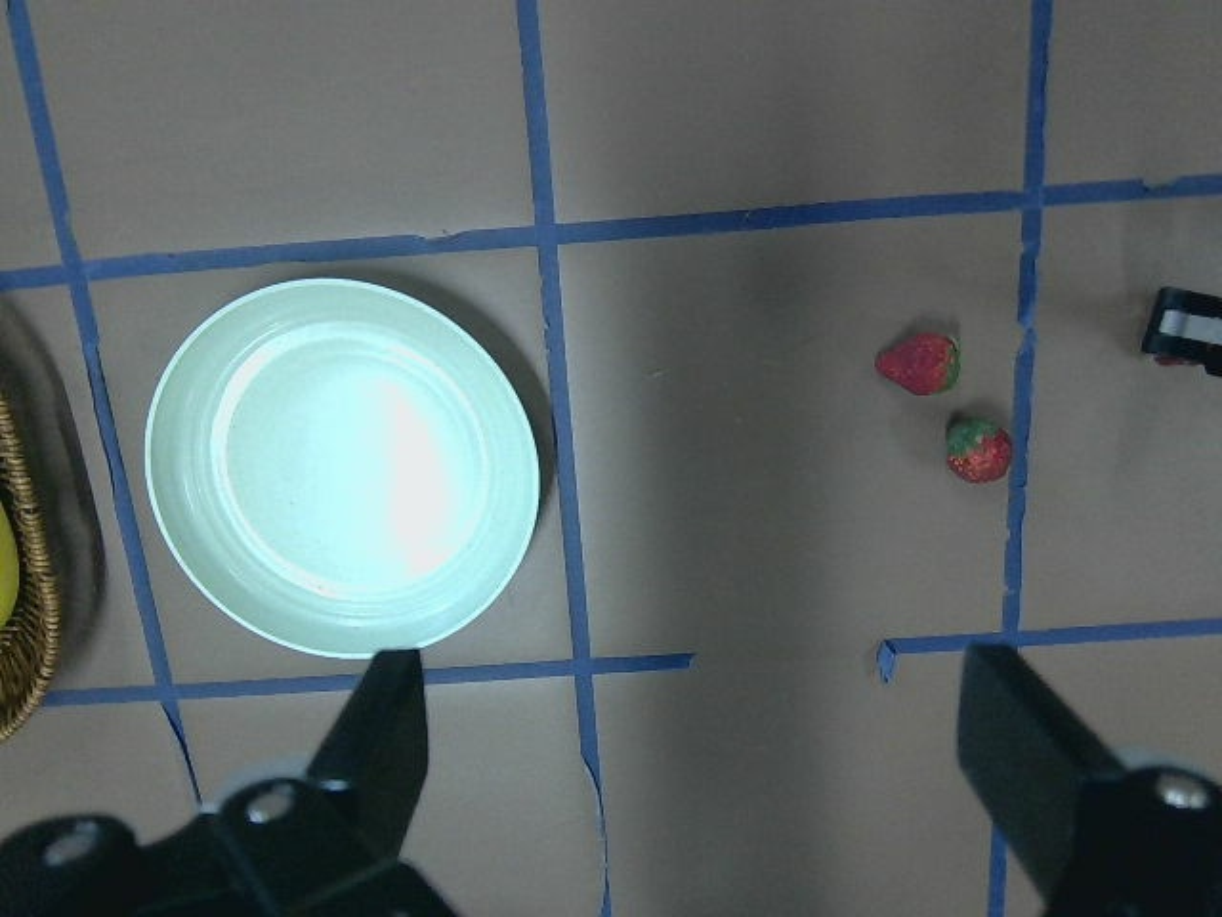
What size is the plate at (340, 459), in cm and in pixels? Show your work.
Real size ≈ 19.6 cm
Opposite edges: (146, 468), (537, 468)
Apparent size = 537 - 146 = 391 px
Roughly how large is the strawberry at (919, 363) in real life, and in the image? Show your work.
Real size ≈ 3.9 cm
Opposite edges: (875, 363), (959, 363)
Apparent size = 959 - 875 = 84 px
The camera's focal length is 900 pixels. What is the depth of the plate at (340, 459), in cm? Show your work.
Distance from the camera = focal length · real size / apparent size = 900 · 19.6 / 391 = 45.1 cm
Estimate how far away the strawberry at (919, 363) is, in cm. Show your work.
Distance from the camera = focal length · real size / apparent size = 900 · 3.9 / 84 = 41.8 cm
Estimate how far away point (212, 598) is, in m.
0.465
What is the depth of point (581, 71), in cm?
41.7
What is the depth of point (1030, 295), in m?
0.446
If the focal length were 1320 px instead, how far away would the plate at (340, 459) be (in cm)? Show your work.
Distance from the camera = focal length · real size / apparent size = 1320 · 19.6 / 391 = 66.2 cm
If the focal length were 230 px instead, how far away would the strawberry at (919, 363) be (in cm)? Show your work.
Distance from the camera = focal length · real size / apparent size = 230 · 3.9 / 84 = 10.7 cm
